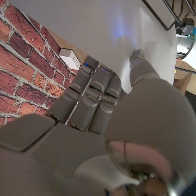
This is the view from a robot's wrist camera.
How far off is the spot at pixel (3, 56) from whoever took this picture in centimeters? Number only. 45.1
Could you estimate how far the spot at pixel (68, 69) is from the camera in centimeters? Number only. 84.4
Farther one, the spot at pixel (15, 114) or the spot at pixel (112, 89)? spot at pixel (15, 114)
From where the camera stands, is the spot at pixel (113, 78) or the spot at pixel (32, 79) closer? spot at pixel (113, 78)
Judging from the image, how far is the spot at pixel (3, 56) from the spot at pixel (113, 78) in centimeters? Number only. 48.0
Depth estimate for the spot at pixel (18, 53), please. (Unit: centimeters) Number only. 50.2
The spot at pixel (15, 114) and the spot at pixel (18, 53): distance in centimeters? Number only. 22.3
